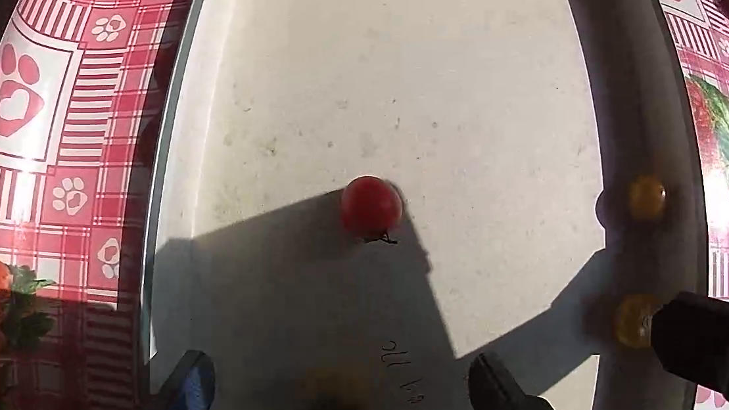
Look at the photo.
Tearing strips off a print of this image starting at its bottom, which of the red tomato near [372, 205] or the dark yellow fruit near [334, 401] is torn away first? Answer: the dark yellow fruit
If you stood in front of the camera facing into its lens, which hand would be on the side of the white tray near [647, 0]: right or left? Answer: left
